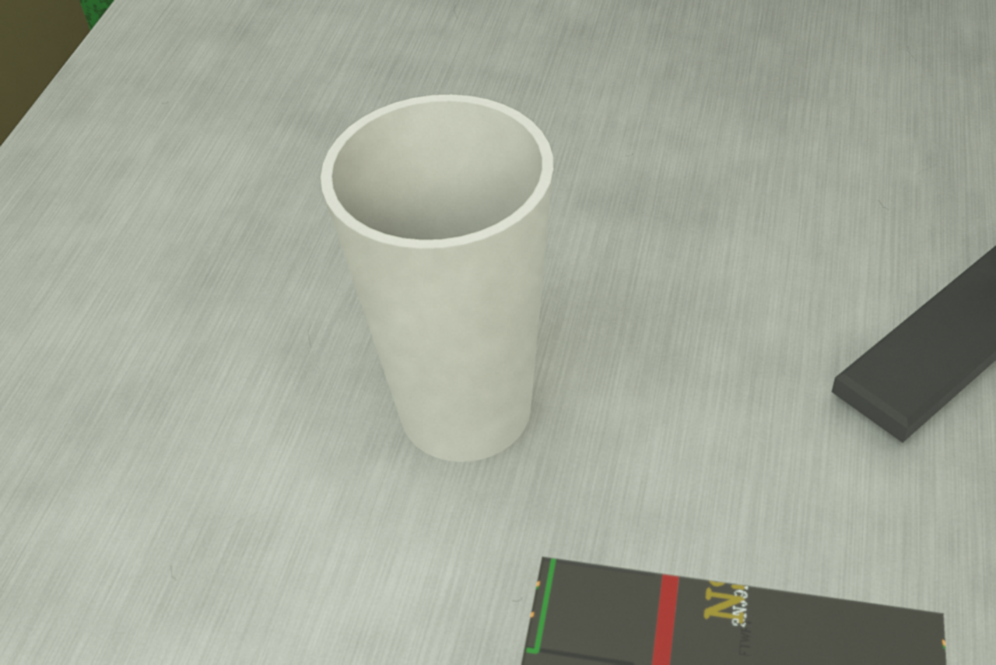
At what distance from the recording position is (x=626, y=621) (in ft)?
0.971

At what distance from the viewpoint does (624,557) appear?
0.379m

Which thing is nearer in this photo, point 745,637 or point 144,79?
point 745,637

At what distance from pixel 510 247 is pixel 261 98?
260 mm

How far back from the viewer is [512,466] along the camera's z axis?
40.5cm

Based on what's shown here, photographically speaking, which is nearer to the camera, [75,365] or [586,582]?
[586,582]

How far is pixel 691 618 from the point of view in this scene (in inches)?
11.64

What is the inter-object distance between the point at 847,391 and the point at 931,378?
0.028 metres

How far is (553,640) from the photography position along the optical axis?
29.4 cm

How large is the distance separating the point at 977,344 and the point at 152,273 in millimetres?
311

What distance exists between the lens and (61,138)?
53.6 cm

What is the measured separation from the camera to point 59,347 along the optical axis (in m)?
0.452

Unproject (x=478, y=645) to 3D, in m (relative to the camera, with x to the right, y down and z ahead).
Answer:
(-0.006, 0.095, 0.362)

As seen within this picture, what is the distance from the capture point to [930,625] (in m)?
0.291

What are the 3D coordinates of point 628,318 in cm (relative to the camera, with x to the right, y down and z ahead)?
(4.9, -0.5, 44.6)

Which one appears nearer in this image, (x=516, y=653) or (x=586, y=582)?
(x=586, y=582)

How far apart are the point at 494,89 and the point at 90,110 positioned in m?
0.186

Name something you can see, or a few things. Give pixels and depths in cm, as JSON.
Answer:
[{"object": "cup", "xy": [454, 289], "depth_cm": 33.2}]
